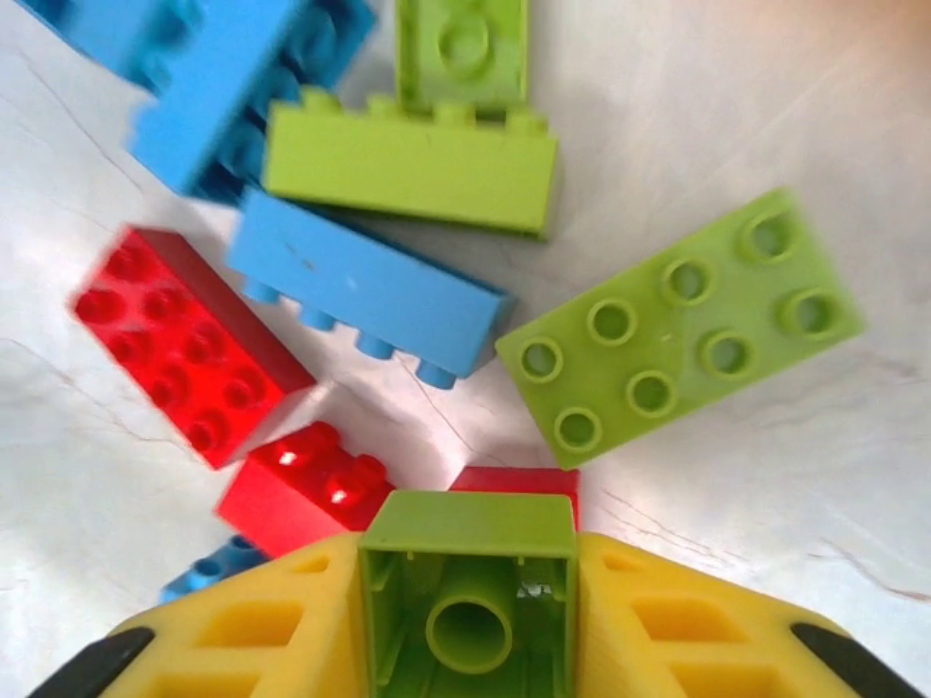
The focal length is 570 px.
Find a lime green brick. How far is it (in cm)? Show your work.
Location: (745, 298)
Opposite edges: (531, 410), (825, 257)
Span in pixels = √((825 − 531)² + (410 − 257)²) = 331 px
True span ≈ 6.3 cm
Depth = focal length × true span / span in pixels = 570 × 6.3 / 331 = 10.8 cm
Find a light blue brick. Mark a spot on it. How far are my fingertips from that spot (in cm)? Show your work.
Where the fingertips would meet: at (467, 566), depth ≈ 9.3 cm
Light blue brick: at (409, 304), depth ≈ 12.3 cm
Ahead = object depth − fingertip depth = 12.3 − 9.3 = 3.0 cm
Right of the fingertips ≈ -1.2 cm
Down from the fingertips ≈ -4.5 cm
Total distance = √(ahead² + right² + down²) = √(3.0² + (-1.2)² + (-4.5)²) = 5.5 cm
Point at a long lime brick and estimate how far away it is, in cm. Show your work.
Location: (444, 166)
Opposite edges: (403, 214), (418, 116)
Span in pixels = √((418 − 403)² + (214 − 116)²) = 99 px
True span ≈ 2.0 cm
Depth = focal length × true span / span in pixels = 570 × 2.0 / 99 = 11.5 cm
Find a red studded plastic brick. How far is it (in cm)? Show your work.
Location: (211, 367)
Opposite edges: (140, 383), (236, 294)
Span in pixels = √((236 − 140)² + (383 − 294)²) = 131 px
True span ≈ 3.5 cm
Depth = focal length × true span / span in pixels = 570 × 3.5 / 131 = 15.2 cm
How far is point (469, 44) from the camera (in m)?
0.134
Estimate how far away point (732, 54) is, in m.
0.132
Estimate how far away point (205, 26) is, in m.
0.127
